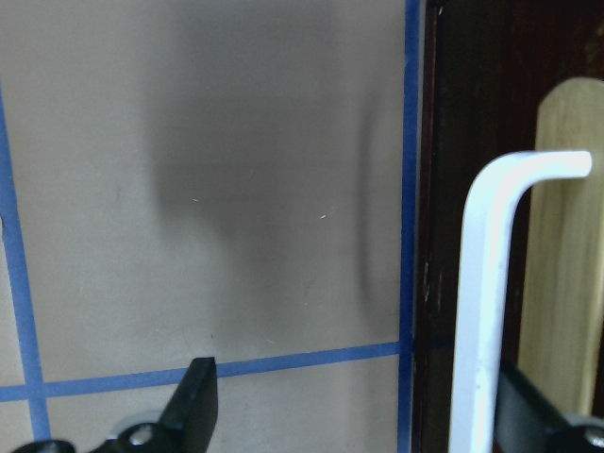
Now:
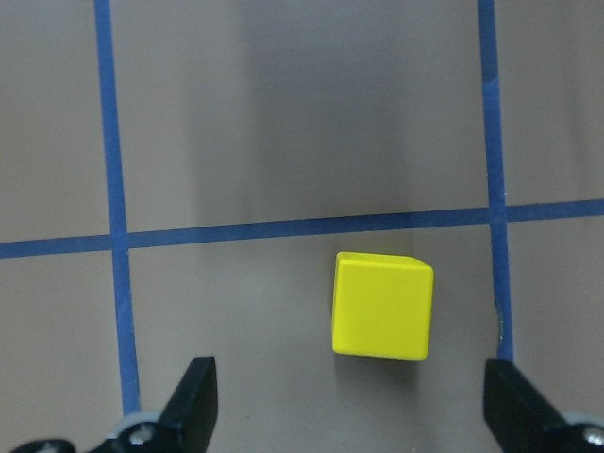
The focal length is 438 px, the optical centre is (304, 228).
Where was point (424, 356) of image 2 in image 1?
out of view
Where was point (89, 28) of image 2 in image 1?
out of view
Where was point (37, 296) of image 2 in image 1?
out of view
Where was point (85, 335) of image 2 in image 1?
out of view
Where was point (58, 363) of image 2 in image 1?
out of view
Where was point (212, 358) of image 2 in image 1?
on the gripper
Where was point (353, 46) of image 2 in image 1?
out of view
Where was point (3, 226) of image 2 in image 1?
out of view
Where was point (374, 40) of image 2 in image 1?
out of view
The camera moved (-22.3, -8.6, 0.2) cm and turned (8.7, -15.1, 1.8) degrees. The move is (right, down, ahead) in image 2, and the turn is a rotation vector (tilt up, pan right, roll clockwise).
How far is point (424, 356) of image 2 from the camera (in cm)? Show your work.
Same point in image 1: out of view, so can't triangulate
Depth: about 22.5 cm
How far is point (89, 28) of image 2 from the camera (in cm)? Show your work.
Same point in image 1: out of view, so can't triangulate
Depth: about 27.4 cm
